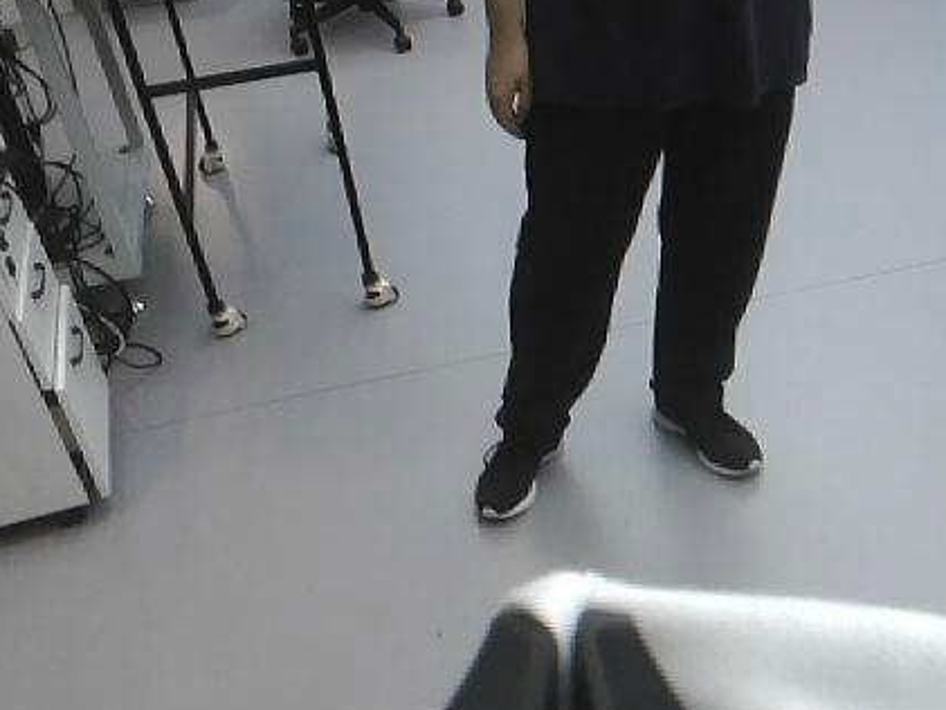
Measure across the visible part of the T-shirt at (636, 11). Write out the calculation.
Actual size ≈ 38.1 cm
Endpoints: (529, 11), (810, 11)
Size in the image = 810 - 529 = 281 px
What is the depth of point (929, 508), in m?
1.853
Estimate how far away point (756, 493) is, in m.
1.923
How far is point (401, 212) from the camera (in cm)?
295.3
